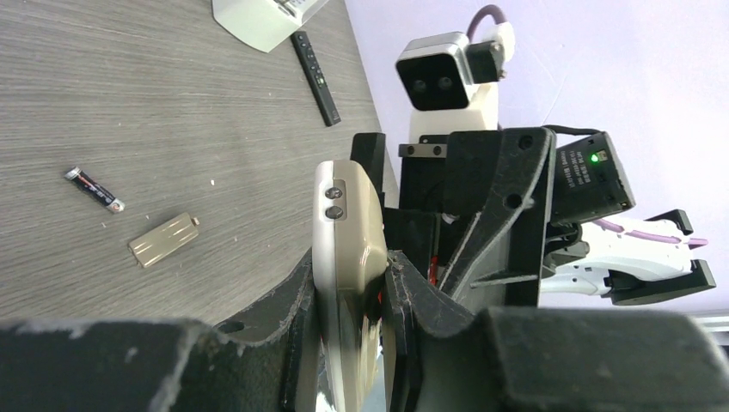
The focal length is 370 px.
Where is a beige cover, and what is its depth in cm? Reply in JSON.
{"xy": [163, 240], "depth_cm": 30.7}
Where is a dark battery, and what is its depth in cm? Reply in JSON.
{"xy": [94, 189], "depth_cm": 26.3}
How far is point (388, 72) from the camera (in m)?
0.828
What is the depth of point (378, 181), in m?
0.243
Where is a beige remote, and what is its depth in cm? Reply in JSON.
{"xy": [347, 249], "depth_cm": 10.0}
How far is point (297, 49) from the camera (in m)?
0.571
